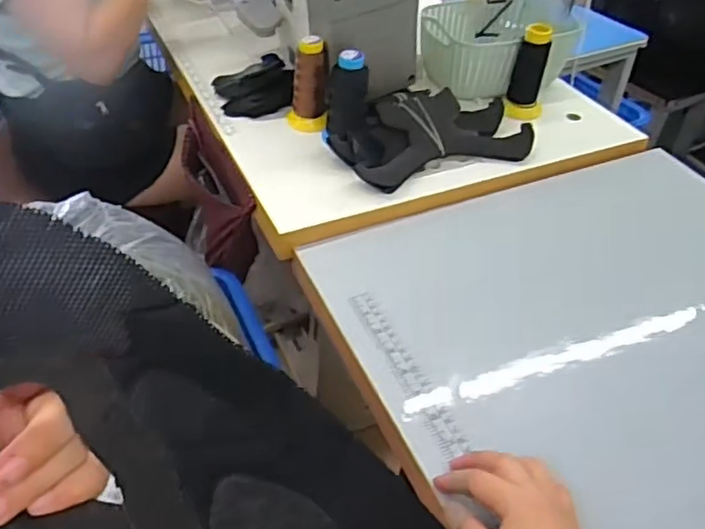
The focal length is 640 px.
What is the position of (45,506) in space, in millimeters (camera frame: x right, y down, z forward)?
(-134, 104, 279)

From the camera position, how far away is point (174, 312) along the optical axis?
0.278 meters

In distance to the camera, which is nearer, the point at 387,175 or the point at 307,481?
the point at 307,481

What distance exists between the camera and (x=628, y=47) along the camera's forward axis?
1.174 meters

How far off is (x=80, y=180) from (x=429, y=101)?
566 millimetres

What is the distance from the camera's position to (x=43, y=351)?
0.865 feet

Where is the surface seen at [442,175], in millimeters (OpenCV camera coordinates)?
(108, -113, 798)

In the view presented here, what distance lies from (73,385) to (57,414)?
0.017 m

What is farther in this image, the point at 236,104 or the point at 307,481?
the point at 236,104

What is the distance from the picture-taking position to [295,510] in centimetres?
32.6

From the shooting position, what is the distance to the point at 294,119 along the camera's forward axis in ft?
2.851

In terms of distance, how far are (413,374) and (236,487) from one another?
30.6 cm

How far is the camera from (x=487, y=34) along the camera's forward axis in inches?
40.06

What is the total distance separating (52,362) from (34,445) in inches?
1.43

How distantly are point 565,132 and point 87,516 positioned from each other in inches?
31.41

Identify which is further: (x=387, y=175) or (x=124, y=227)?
(x=387, y=175)

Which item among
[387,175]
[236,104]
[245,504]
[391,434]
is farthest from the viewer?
[236,104]

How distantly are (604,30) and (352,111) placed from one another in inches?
25.23

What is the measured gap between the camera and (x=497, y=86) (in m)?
0.905

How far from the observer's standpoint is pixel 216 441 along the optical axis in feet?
1.021

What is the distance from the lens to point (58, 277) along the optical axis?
0.847ft

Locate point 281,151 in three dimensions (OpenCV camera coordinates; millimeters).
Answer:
(-94, -148, 818)

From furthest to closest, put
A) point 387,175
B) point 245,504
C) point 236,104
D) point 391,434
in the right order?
point 236,104 > point 387,175 > point 391,434 > point 245,504
